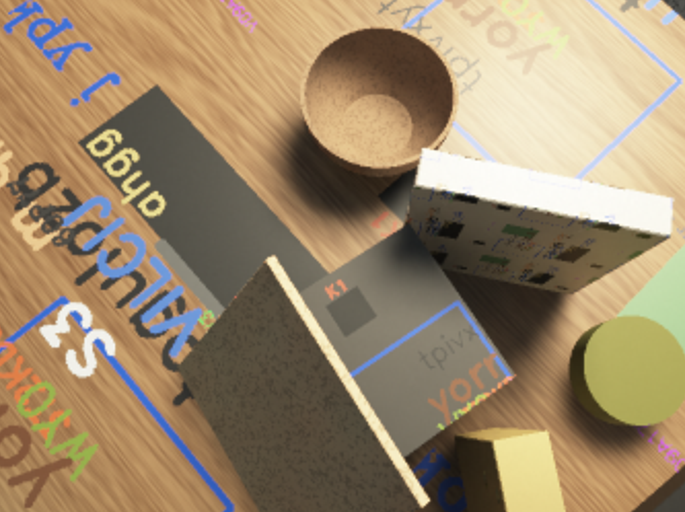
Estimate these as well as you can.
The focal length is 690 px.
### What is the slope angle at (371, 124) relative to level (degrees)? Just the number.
0

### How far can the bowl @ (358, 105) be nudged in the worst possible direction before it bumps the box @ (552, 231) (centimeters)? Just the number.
2

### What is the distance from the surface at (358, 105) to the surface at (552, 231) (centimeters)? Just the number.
16

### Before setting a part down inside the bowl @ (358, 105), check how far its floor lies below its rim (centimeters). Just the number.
4

